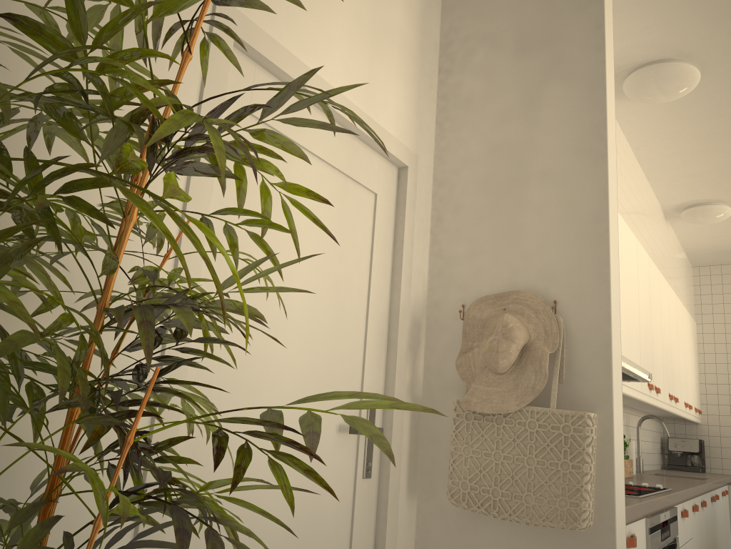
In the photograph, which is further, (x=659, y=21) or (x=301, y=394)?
(x=659, y=21)

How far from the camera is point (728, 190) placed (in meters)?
4.44

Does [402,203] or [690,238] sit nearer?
[402,203]

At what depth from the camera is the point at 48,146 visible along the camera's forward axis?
31.9 inches

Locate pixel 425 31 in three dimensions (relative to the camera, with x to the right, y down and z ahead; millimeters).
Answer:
(220, -881, 2340)

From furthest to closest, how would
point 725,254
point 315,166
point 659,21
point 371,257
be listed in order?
point 725,254 > point 659,21 > point 371,257 > point 315,166

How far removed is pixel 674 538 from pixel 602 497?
1333 mm

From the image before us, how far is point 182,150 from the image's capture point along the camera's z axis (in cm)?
67

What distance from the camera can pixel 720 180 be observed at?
429 cm

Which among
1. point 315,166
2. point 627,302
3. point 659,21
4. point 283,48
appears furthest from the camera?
point 627,302

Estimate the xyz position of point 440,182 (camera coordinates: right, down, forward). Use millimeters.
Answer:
(268, -313, 2277)

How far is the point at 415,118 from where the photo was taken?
2.22 metres

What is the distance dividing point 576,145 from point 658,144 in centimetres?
215

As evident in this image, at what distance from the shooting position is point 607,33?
6.86ft

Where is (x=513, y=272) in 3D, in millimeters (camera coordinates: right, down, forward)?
(478, 9, 2041)

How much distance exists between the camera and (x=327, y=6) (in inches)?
71.3

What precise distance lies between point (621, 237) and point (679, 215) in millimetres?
1915

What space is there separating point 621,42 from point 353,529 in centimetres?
242

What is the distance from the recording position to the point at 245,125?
60.4 inches

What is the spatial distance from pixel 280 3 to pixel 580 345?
127 cm

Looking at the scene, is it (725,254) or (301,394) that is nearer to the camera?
(301,394)

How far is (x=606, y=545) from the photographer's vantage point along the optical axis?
5.60 feet

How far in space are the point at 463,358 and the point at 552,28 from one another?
1174 mm
